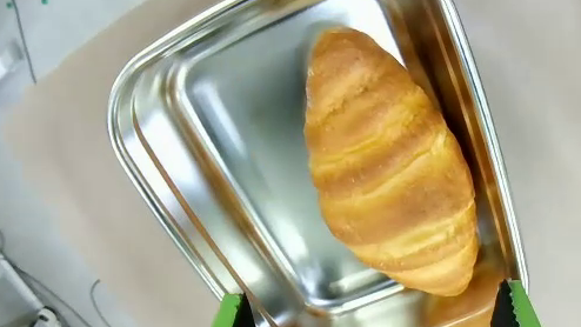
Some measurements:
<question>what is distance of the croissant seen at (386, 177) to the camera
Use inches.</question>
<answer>6.5 inches.</answer>
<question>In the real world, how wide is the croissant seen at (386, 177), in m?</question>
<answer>0.061 metres.</answer>
